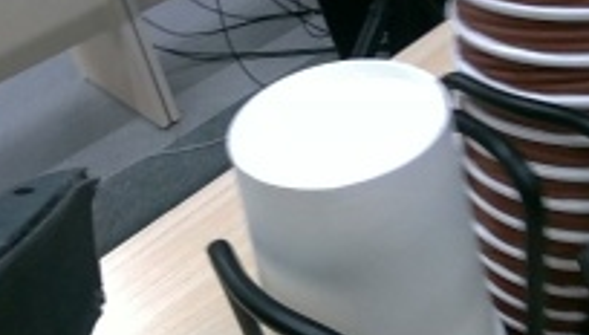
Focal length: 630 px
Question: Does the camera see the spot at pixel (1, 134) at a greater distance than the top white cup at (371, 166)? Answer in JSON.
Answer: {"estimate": true}

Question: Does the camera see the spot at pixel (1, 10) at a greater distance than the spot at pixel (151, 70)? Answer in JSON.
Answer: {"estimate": false}

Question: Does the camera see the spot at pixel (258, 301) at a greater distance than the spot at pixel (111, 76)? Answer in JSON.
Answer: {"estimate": false}

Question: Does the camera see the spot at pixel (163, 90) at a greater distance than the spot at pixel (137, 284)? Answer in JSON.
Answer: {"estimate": true}

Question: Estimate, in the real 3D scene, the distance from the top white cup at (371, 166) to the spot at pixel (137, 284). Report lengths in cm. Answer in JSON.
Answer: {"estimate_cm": 25}

